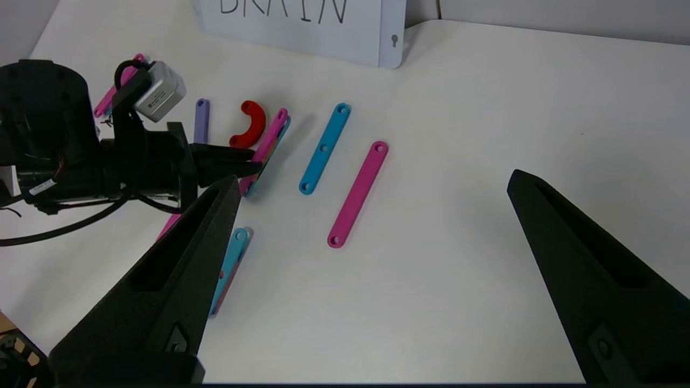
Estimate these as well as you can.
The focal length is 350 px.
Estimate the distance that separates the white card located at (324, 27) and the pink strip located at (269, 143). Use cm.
15.9 centimeters
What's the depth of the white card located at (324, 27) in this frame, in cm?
43.0 centimeters
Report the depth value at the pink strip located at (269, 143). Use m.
0.420 meters
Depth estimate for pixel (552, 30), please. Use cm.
36.3 centimeters
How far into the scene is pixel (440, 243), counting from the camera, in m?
0.350 meters
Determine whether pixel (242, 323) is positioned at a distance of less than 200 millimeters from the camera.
nope
